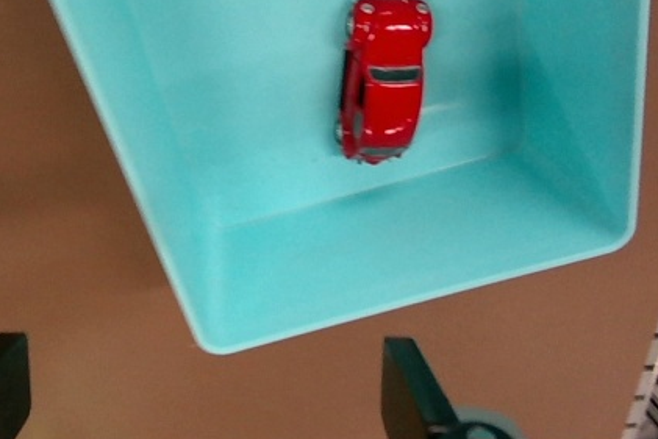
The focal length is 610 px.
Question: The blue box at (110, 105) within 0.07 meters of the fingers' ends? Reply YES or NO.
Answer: NO.

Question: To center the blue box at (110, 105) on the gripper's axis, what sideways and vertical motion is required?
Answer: Left 0.049 meters and up 0.059 meters.

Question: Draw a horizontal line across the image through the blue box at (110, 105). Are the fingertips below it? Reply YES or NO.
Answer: YES.

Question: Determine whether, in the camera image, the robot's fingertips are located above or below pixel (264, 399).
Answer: Above.

